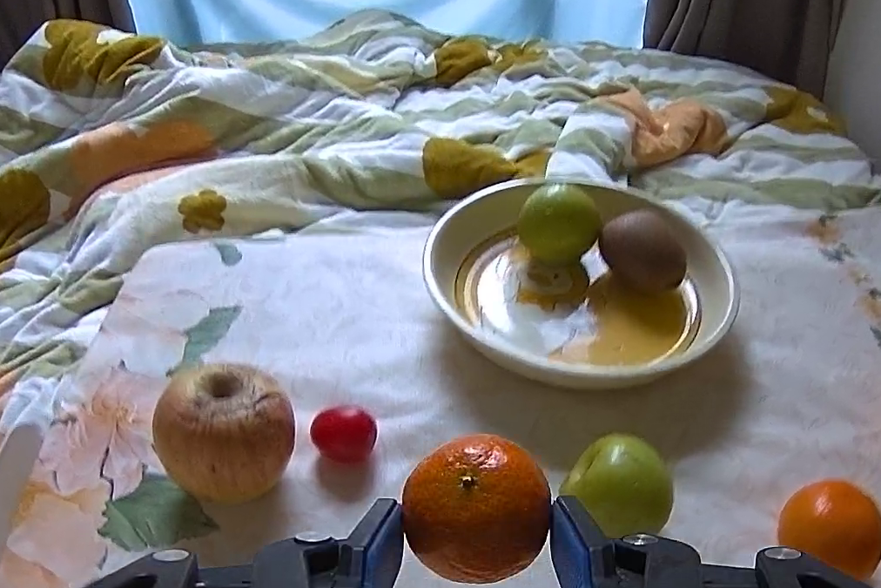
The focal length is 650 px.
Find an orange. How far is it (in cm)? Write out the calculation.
Location: (476, 503)
Opposite edges: (476, 435), (476, 583)
Size in pixels = 583 - 435 = 148 px
Real size ≈ 3.3 cm
Depth = focal length · real size / size in pixels = 650 · 3.3 / 148 = 14.5 cm
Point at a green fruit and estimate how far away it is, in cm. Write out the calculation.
Location: (621, 479)
Opposite edges: (585, 450), (665, 523)
Size in pixels = √((665 - 585)² + (523 - 450)²) = 108 px
Real size ≈ 4.9 cm
Depth = focal length · real size / size in pixels = 650 · 4.9 / 108 = 29.5 cm
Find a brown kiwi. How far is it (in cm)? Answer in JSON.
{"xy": [641, 246], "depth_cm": 38.8}
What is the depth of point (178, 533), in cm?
29.0
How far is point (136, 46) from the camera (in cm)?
88.5
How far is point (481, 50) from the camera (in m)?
1.139
